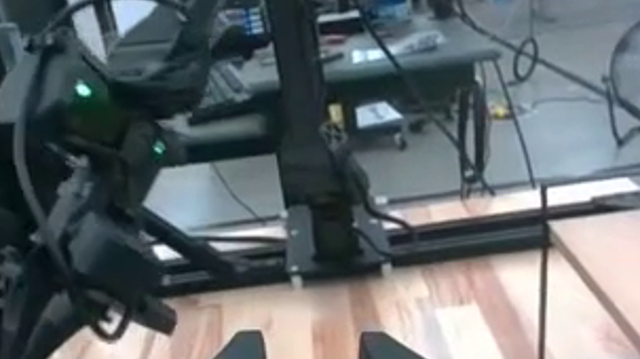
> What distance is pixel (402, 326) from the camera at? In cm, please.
Roughly 69.9 centimeters.
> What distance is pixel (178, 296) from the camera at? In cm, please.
Roughly 82.2 centimeters.
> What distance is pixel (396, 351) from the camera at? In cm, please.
Roughly 9.7 centimeters.
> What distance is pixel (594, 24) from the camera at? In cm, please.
Roughly 434.8 centimeters.
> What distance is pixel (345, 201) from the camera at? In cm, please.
Roughly 82.4 centimeters.
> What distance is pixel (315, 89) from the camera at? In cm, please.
Roughly 75.5 centimeters.
